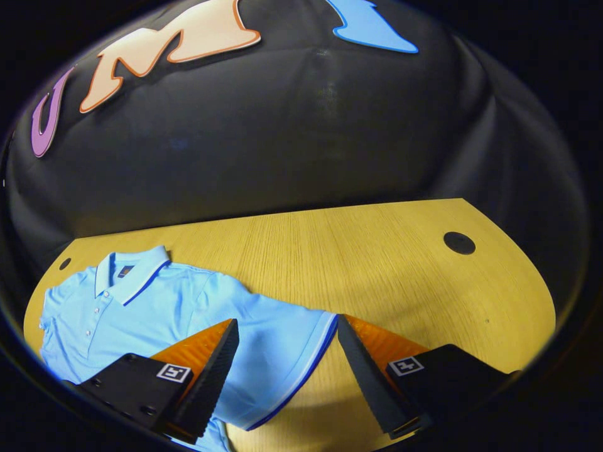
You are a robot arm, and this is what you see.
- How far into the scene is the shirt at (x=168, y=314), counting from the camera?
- It's about 16.8 centimetres away.
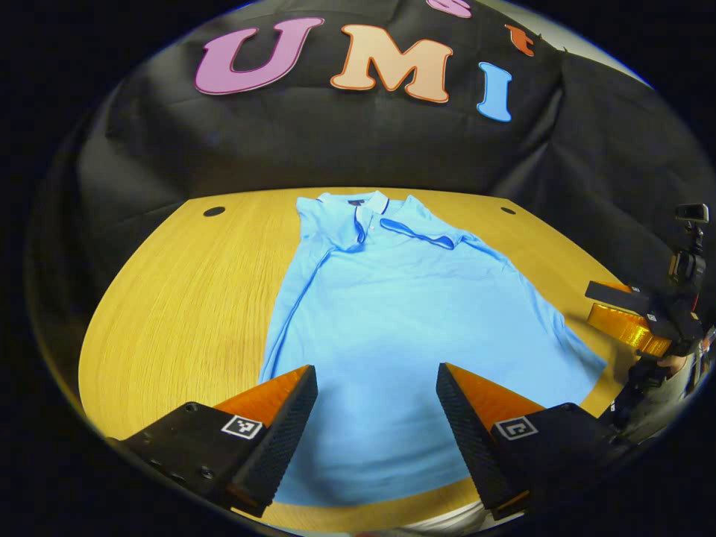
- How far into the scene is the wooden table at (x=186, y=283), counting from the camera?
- It's about 25.9 centimetres away.
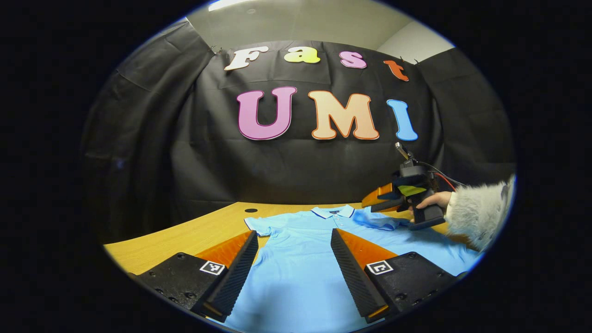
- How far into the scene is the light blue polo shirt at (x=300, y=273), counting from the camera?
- It's about 17.1 centimetres away.
